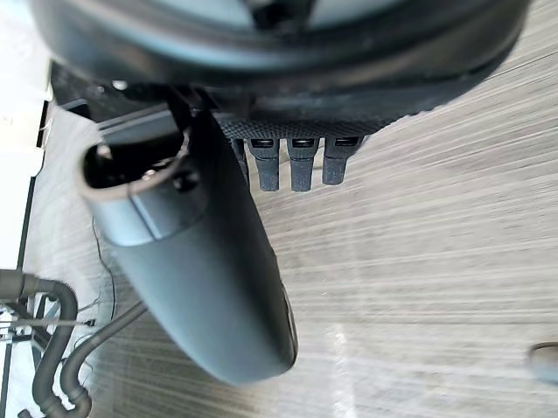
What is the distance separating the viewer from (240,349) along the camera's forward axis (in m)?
0.063

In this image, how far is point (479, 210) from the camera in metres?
0.533

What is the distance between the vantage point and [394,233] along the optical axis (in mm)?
620

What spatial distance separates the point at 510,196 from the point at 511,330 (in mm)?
252

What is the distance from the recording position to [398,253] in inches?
23.94

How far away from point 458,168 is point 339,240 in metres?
0.313

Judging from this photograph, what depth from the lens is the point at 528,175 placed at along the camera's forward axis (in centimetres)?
49.7

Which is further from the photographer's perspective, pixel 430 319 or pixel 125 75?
pixel 430 319

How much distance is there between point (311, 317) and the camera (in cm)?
70.3

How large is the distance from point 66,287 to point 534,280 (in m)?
1.118

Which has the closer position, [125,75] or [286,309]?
[125,75]

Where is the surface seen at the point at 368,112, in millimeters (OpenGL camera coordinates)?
(20, 21, -59)

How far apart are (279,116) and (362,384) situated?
709 mm

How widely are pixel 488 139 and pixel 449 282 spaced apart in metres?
0.310

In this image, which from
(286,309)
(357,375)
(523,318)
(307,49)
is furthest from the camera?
(357,375)

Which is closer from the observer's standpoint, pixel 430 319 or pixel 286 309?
pixel 286 309

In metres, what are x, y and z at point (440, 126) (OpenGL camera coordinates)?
(0.371, 0.190, -0.608)

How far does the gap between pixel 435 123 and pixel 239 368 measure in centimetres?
70.6

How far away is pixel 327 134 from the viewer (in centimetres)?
8.7

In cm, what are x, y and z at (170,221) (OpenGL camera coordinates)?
(-1.9, -0.2, -4.6)

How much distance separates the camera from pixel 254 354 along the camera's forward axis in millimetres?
66

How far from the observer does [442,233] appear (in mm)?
564

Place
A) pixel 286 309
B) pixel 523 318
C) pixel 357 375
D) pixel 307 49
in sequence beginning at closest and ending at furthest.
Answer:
1. pixel 307 49
2. pixel 286 309
3. pixel 523 318
4. pixel 357 375
